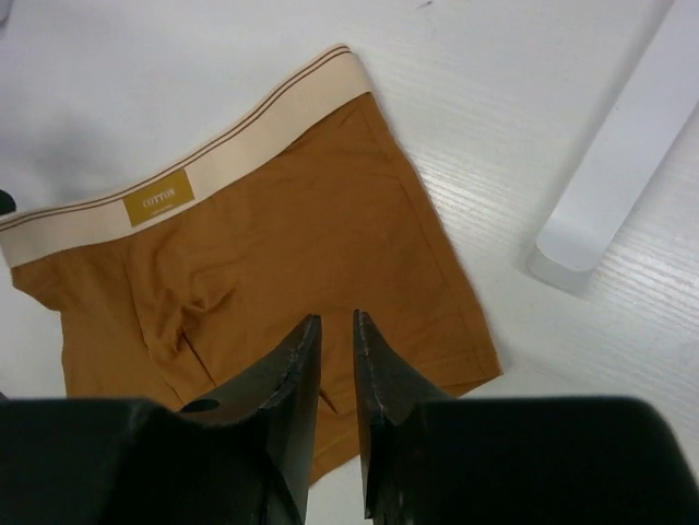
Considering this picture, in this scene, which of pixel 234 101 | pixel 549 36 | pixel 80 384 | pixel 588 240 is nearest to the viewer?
pixel 588 240

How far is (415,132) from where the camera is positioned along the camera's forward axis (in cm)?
24.6

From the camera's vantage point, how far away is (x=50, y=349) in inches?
14.88

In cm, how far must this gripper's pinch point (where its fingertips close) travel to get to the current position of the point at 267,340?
14.6

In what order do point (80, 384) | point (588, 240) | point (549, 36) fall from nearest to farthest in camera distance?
point (588, 240), point (549, 36), point (80, 384)

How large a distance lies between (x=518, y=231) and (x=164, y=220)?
247mm

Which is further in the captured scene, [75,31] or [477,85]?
[75,31]

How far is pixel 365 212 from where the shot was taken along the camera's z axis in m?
0.26

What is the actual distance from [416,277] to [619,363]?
0.11m

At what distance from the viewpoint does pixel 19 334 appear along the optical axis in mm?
397

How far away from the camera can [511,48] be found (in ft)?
0.74

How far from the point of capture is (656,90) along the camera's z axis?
0.607 feet

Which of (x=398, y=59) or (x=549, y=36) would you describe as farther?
(x=398, y=59)

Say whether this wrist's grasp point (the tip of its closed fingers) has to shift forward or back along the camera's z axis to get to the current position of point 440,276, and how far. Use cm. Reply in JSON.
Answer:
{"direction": "forward", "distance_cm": 8.7}

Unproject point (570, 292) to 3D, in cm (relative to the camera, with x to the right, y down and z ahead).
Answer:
(11.0, 1.3, 21.5)

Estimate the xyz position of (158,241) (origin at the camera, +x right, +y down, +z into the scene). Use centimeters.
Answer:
(-14.4, -1.8, 32.2)

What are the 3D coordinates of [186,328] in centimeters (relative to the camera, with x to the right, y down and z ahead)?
(-11.8, 4.5, 30.7)

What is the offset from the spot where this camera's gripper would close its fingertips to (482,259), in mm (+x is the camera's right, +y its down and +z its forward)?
(75, -22, 83)

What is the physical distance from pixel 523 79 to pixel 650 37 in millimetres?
56

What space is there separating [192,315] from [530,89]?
0.26 meters

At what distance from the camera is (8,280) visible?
403mm

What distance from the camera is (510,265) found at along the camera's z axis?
0.742ft

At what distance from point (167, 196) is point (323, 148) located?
0.13m

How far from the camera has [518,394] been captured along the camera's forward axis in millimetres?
225

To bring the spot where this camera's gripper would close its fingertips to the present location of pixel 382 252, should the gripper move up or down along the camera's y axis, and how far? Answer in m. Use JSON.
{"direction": "up", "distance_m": 0.027}

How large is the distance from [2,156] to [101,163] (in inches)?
5.48

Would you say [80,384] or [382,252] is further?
[80,384]
